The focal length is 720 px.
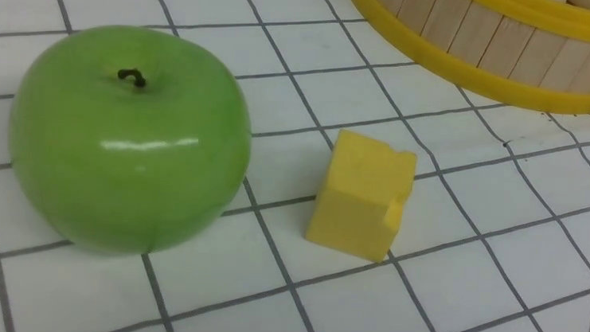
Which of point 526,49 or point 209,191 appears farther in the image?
point 526,49

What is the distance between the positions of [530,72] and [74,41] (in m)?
0.24

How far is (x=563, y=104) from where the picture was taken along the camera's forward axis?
39.6 centimetres

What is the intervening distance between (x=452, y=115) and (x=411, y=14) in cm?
6.2

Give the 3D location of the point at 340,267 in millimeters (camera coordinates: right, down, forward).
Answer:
(18, 41, 293)

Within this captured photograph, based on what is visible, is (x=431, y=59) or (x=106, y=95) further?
(x=431, y=59)

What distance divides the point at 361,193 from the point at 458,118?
0.12m

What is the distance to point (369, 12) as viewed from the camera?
0.41 metres

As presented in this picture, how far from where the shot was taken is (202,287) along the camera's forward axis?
0.893 ft

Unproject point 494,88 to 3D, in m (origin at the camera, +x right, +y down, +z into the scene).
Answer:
(0.111, -0.043, 0.389)

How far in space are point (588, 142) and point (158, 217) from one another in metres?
0.25

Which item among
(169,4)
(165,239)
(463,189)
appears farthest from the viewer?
(169,4)

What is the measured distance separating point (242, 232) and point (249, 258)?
12 millimetres

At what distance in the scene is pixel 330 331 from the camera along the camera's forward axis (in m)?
0.27

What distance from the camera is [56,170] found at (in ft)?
0.76

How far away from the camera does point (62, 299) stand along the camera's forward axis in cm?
25.7

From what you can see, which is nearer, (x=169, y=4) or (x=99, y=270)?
(x=99, y=270)

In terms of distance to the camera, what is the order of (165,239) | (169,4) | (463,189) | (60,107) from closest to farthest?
1. (60,107)
2. (165,239)
3. (463,189)
4. (169,4)

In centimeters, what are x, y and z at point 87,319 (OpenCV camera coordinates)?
(-6.9, 5.1, 25.5)

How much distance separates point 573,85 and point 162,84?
245 millimetres

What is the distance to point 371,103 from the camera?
14.42 inches

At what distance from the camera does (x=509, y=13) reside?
1.170 ft

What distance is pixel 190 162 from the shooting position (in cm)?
23.9
